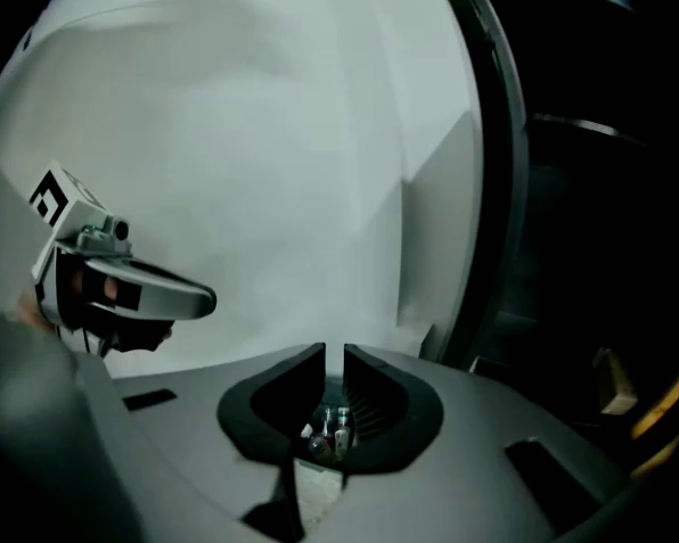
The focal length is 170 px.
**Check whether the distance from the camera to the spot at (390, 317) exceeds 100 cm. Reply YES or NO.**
NO

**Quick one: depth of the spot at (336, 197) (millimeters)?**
449 mm

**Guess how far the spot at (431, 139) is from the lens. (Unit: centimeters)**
34.9 cm

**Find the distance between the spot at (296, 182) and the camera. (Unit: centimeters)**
35.4 cm

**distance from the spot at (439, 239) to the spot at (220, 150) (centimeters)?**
55.8 cm

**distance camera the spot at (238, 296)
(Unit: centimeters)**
31.3 cm

